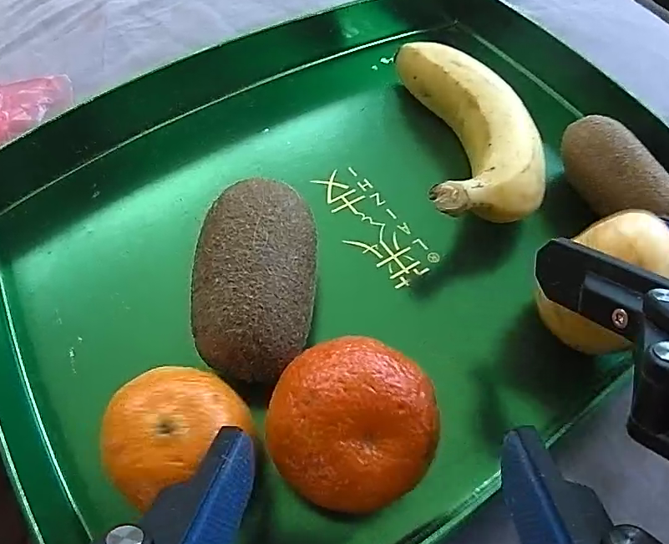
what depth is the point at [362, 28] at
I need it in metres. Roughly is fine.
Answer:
0.26 m
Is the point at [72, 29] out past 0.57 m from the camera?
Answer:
no
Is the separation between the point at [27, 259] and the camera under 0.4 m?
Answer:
yes
